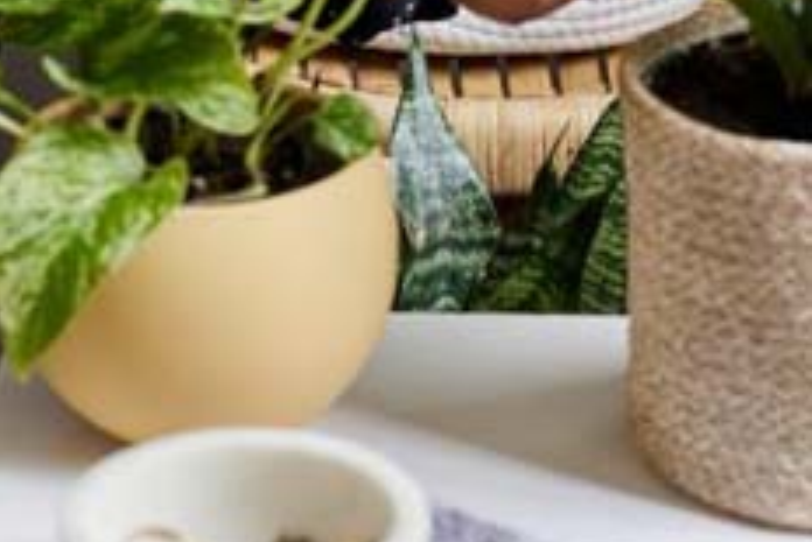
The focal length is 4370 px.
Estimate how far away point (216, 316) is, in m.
1.323
